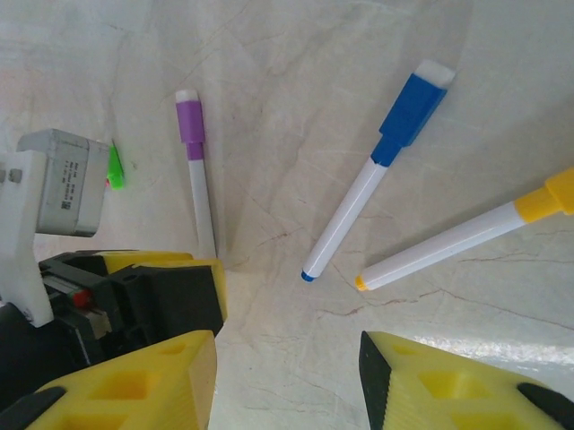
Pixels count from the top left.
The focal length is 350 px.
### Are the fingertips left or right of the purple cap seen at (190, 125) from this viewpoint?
right

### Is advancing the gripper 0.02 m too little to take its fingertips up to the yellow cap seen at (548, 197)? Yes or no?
yes

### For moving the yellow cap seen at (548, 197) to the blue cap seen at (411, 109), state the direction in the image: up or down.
up

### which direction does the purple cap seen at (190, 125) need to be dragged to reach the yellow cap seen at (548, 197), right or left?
right

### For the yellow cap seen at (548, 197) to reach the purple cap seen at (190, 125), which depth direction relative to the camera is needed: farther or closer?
farther

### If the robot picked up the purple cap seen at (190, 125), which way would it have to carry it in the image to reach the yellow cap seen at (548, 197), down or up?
down

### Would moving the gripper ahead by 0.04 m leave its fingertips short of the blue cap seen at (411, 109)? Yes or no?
yes

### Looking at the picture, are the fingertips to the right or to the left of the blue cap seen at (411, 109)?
left

